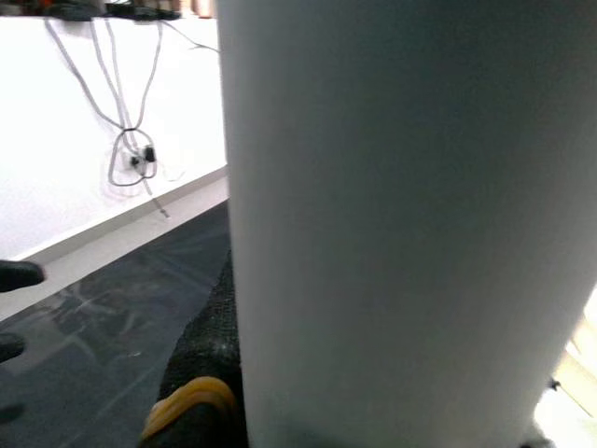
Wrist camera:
Farther one, the surface at (471, 326) or the surface at (115, 339)?
Answer: The surface at (115, 339), I'd say.
Find the depth of the surface at (98, 387). Round it.
Answer: Close to 30 cm.
How far away from the viewer does the surface at (44, 305) sit? Round it.
Answer: It's roughly 36 cm from the lens.
Which object lies further away from the lens, the surface at (68, 320) or the surface at (345, 386)?
Answer: the surface at (68, 320)
Find the depth of the surface at (195, 293). Round it.
Answer: 39 cm.
Measure the surface at (195, 293) to the surface at (471, 326), straight line. Round it.
Answer: Looks like 38 cm.
